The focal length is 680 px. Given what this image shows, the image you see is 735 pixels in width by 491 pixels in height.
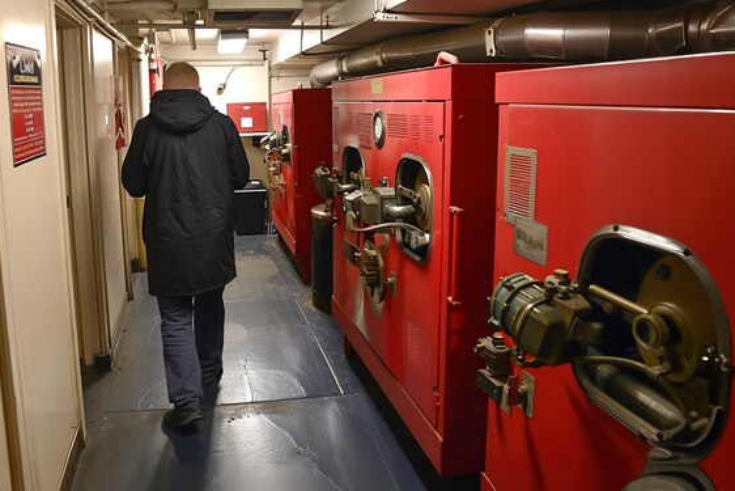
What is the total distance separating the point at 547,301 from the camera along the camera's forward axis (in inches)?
58.3

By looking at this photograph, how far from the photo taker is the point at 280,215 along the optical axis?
23.0 feet

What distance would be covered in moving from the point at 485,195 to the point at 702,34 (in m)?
0.81

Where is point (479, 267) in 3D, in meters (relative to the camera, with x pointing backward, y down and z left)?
(-2.42, 0.08, -0.40)

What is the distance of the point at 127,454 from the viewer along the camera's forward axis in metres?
2.99

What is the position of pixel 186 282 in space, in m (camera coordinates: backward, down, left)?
(-3.25, 0.18, 0.87)

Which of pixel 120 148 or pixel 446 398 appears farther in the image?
pixel 120 148

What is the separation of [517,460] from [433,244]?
87 centimetres

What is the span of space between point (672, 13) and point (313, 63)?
5.84 metres

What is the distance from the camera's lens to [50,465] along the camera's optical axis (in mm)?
2422

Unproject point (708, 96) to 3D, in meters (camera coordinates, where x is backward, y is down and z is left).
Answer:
(-1.14, -0.25, -0.57)

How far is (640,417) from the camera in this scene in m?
1.33

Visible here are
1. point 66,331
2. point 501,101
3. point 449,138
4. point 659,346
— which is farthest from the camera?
point 66,331

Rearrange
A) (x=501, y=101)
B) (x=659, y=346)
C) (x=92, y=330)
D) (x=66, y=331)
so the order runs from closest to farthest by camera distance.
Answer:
1. (x=659, y=346)
2. (x=501, y=101)
3. (x=66, y=331)
4. (x=92, y=330)

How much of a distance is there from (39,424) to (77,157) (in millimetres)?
1756

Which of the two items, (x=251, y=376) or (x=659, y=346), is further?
(x=251, y=376)

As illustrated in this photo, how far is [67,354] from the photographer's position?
2824 millimetres

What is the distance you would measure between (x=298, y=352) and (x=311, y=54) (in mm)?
3193

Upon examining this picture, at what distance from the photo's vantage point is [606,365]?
1.47 m

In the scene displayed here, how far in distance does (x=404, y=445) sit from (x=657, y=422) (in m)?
1.95

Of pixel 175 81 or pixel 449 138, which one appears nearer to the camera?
pixel 449 138

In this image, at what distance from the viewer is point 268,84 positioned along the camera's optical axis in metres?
8.78

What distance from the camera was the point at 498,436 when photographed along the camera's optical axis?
6.76 feet
